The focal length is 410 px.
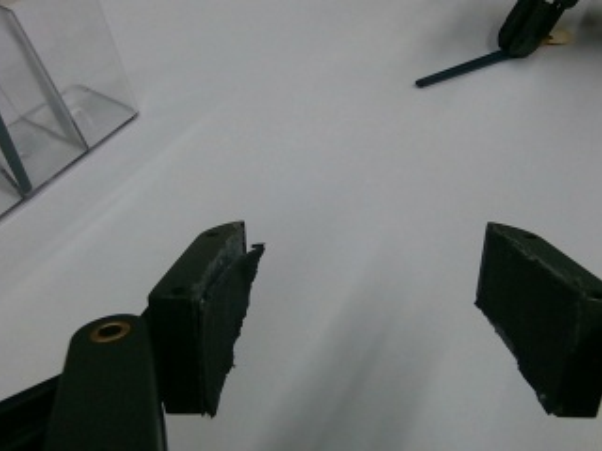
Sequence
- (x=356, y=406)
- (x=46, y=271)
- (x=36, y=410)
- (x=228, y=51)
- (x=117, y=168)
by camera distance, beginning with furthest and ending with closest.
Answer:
1. (x=228, y=51)
2. (x=117, y=168)
3. (x=46, y=271)
4. (x=356, y=406)
5. (x=36, y=410)

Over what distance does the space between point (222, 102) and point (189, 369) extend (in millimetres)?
230

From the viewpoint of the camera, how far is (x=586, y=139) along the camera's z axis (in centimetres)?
25.3

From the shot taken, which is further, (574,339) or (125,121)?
(125,121)

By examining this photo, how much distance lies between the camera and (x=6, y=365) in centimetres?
17.2

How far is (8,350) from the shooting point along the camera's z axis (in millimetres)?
175

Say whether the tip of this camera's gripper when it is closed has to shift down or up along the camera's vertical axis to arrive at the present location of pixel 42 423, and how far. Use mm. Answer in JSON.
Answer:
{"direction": "down", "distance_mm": 23}

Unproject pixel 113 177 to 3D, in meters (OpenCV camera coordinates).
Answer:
(-0.103, -0.026, 0.232)

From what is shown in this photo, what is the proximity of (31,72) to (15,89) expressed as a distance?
0.010m

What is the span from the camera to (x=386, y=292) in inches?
7.45

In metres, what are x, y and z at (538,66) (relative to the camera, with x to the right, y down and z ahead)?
(0.185, -0.124, 0.304)

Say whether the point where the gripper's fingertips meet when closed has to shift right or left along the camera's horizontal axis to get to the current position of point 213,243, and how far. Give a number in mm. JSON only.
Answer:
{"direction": "left", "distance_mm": 36}

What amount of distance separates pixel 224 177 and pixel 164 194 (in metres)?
0.033

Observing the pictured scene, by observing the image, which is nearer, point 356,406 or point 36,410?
point 36,410

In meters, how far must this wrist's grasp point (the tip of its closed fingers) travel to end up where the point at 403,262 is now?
0.093

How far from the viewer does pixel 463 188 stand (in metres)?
0.228

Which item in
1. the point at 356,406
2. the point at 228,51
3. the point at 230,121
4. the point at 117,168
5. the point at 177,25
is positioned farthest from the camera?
the point at 177,25

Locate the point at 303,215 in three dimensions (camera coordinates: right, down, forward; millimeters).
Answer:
(2, -5, 217)

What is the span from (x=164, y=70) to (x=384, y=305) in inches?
8.90

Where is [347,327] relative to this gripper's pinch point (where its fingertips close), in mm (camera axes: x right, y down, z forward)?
(3, 38, 67)

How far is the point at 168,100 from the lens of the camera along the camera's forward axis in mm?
273

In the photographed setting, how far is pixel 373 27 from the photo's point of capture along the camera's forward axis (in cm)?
33.5

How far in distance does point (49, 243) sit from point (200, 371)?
17.2 cm

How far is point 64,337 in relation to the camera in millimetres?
178

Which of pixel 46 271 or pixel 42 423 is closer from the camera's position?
pixel 42 423

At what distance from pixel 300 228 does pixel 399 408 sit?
9.7cm

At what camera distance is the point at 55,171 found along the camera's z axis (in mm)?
230
